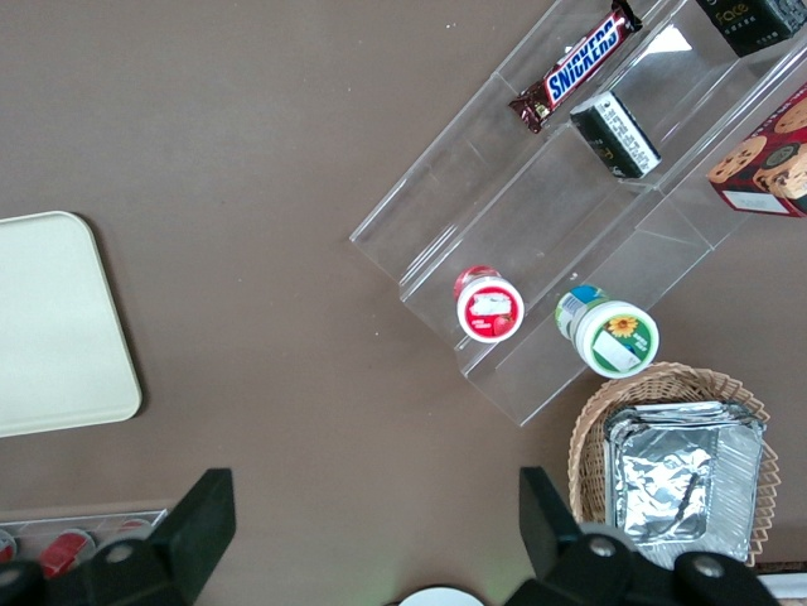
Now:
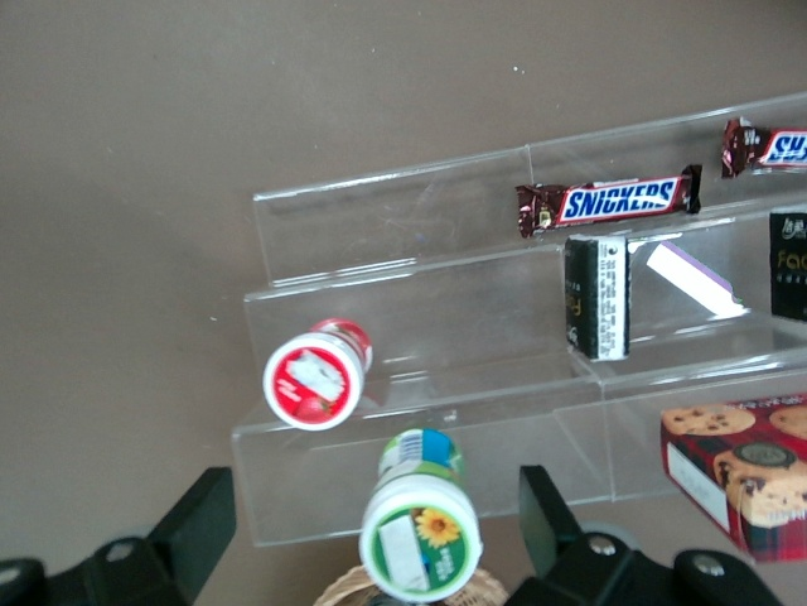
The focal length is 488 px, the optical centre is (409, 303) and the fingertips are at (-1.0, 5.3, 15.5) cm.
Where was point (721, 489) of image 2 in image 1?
[768, 192]
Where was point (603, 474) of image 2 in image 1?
[695, 239]
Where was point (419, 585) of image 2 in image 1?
[634, 361]
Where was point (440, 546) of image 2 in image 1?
[631, 333]
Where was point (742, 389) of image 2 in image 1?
[749, 123]
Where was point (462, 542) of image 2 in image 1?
[641, 323]
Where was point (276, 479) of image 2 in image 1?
[503, 383]
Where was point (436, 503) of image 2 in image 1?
[613, 313]
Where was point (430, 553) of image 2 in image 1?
[628, 341]
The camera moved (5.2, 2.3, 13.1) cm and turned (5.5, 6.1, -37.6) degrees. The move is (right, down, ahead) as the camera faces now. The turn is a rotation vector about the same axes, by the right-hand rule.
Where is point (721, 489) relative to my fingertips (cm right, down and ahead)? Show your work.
In image 1: (768, 192)
Lens distortion: small
Without the rotation = (768, 192) rotated by (-5.5, -6.1, 37.6) degrees = (677, 452)
Disparity in x = 677 - 721 = -44 px
Pixels from centre = 677 - 409 = 268 px
Depth = (focal length * move right - pixels from centre * move ahead) / disparity = (488 * 5.2 - 268 * 13.1) / (-44) = (2537.6 - 3510.8) / (-44) = -973.2 / (-44) = 22.1 cm
Right of the camera ~ 14.4 cm
Down from the camera ~ 8.5 cm
From the fingertips = (right, down, depth) - fingertips = (14.4, 8.5, 22.1) - (-1.0, 5.3, 15.5) = (15.4, 3.2, 6.6) cm
Between the fingers? no
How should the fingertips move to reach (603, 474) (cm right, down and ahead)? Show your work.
In image 1: (695, 239)
Lens distortion: small
Without the rotation = (695, 239) rotated by (-5.5, -6.1, 37.6) degrees = (601, 448)
Disparity in y = 448 - 474 = -26 px
Pixels from centre = 448 - 303 = 145 px
Depth = (focal length * move down - pixels from centre * move ahead) / disparity = (488 * 2.3 - 145 * 13.1) / (-26) = (1122.4 - 1899.5) / (-26) = -777.1 / (-26) = 29.9 cm
Right of the camera = (x - centre x) * depth / focal length = (603 - 409) * 29.9 / 488 = 11.9 cm
Down from the camera = (y - centre y) * depth / focal length = (474 - 303) * 29.9 / 488 = 10.5 cm
From the fingertips = (right, down, depth) - fingertips = (11.9, 10.5, 29.9) - (-1.0, 5.3, 15.5) = (12.9, 5.2, 14.4) cm
Between the fingers? no
